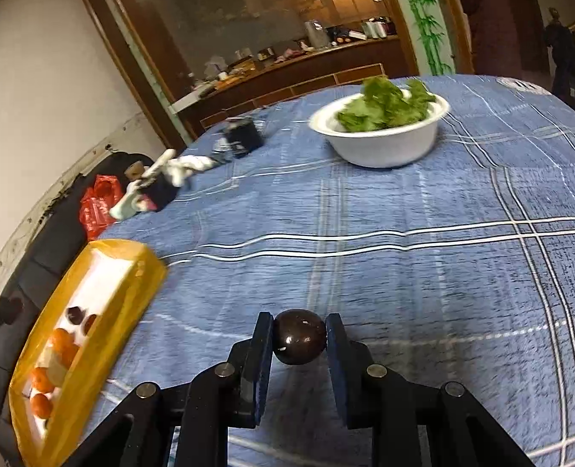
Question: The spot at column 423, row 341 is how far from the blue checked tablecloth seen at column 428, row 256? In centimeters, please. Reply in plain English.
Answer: Straight-line distance, the blue checked tablecloth seen at column 428, row 256 to the spot at column 423, row 341: 6.0 centimeters.

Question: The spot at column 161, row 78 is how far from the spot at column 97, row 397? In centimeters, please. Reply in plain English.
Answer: Straight-line distance, the spot at column 97, row 397 to the spot at column 161, row 78: 153.2 centimeters.

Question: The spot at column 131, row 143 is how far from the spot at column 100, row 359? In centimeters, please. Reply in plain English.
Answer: Straight-line distance, the spot at column 100, row 359 to the spot at column 131, row 143: 173.7 centimeters.

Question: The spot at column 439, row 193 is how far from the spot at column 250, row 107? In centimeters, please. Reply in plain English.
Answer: Straight-line distance, the spot at column 250, row 107 to the spot at column 439, row 193: 114.5 centimeters.

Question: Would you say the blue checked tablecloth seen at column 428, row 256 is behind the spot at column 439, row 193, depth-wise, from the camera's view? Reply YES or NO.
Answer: NO

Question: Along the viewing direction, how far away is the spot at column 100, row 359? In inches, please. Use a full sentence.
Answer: The spot at column 100, row 359 lies at roughly 6.9 inches from the camera.

